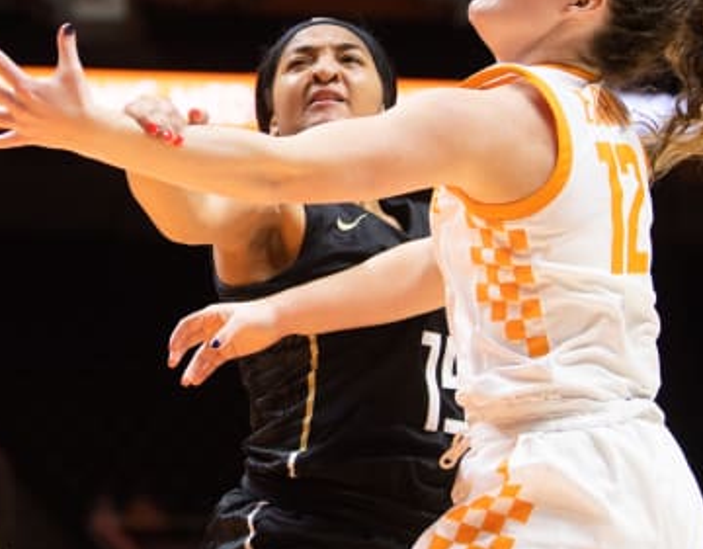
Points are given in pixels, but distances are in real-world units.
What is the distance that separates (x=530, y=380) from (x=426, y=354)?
33.9 inches

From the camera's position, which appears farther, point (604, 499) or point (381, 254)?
point (381, 254)

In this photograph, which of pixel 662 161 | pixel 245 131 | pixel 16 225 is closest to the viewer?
pixel 245 131

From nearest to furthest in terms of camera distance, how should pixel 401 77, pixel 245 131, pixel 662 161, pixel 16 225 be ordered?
pixel 245 131, pixel 662 161, pixel 401 77, pixel 16 225

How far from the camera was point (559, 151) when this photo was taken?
9.88 ft

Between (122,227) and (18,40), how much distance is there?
4416 millimetres

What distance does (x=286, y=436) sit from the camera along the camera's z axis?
12.3 ft

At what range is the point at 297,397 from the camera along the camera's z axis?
12.4ft

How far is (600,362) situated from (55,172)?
683 inches

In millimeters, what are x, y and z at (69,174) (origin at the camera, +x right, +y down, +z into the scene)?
(-2731, -964, 19969)

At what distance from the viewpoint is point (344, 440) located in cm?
370

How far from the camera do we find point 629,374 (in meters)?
3.06

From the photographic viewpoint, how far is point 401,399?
149 inches

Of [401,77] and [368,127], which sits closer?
[368,127]

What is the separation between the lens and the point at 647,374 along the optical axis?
3086 mm

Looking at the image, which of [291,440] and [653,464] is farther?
[291,440]

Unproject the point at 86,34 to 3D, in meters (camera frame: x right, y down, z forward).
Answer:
(-2.17, -1.97, 16.90)

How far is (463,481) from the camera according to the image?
3.03 metres

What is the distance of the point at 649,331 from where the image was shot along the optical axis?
3.13m

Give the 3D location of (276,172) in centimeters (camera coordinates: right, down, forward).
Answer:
(-10, -14, 281)

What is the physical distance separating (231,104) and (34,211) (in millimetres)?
5412

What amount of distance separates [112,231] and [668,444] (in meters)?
16.8

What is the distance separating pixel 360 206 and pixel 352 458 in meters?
0.55
